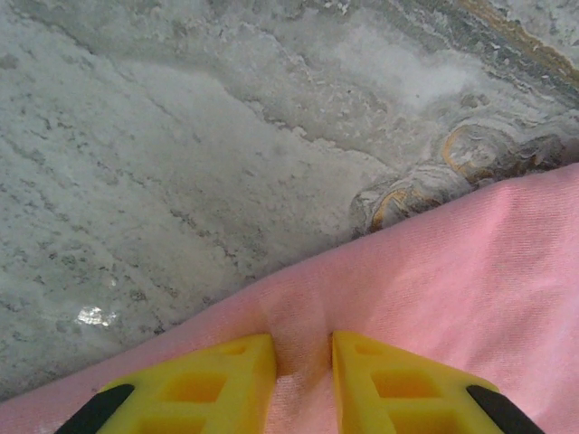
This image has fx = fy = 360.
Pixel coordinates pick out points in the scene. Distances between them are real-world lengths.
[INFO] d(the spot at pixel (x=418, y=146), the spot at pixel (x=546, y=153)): 1.5 in
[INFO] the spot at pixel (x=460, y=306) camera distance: 3.6 in
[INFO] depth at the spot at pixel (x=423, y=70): 3.4 in
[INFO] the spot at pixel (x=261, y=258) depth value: 3.4 in
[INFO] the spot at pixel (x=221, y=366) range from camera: 2.8 in
